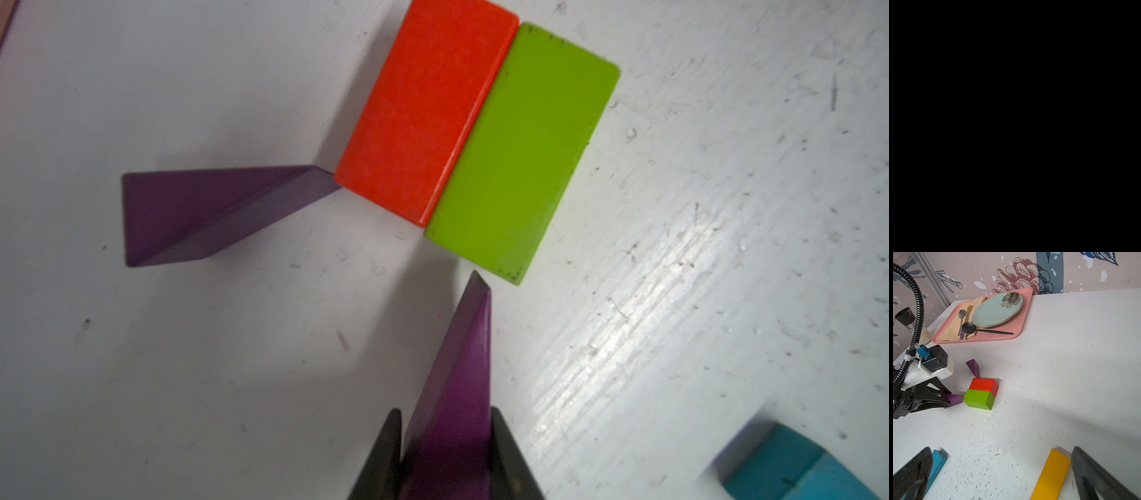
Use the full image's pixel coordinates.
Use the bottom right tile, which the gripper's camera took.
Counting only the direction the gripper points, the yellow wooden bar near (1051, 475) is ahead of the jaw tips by 55 millimeters.
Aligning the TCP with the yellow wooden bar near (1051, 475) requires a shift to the right.
